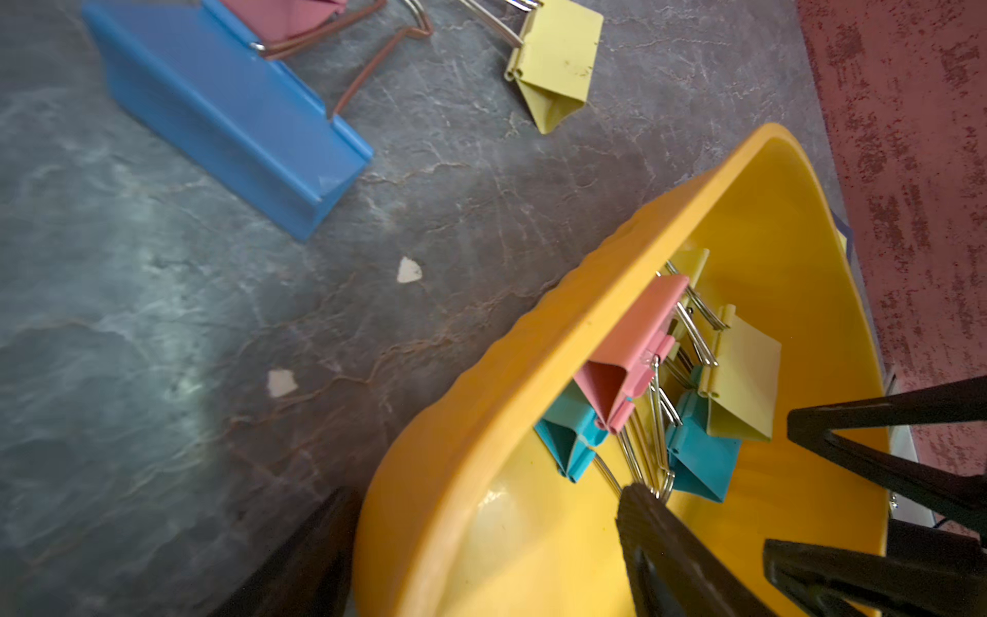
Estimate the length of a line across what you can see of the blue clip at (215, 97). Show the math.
Physical size ≈ 3.0 cm
Opposite edges: (176, 146), (254, 50)
Size in the image = sqrt((254 - 176)^2 + (146 - 50)^2) = 124 px
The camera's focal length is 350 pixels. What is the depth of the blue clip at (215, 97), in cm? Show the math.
Depth = focal length * physical size / size in the image = 350 * 3.0 / 124 = 8.5 cm
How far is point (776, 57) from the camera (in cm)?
37.6
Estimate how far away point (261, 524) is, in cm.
8.8
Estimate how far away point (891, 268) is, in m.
0.45
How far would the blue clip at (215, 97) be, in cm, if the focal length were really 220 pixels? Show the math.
Depth = focal length * physical size / size in the image = 220 * 3.0 / 124 = 5.3 cm
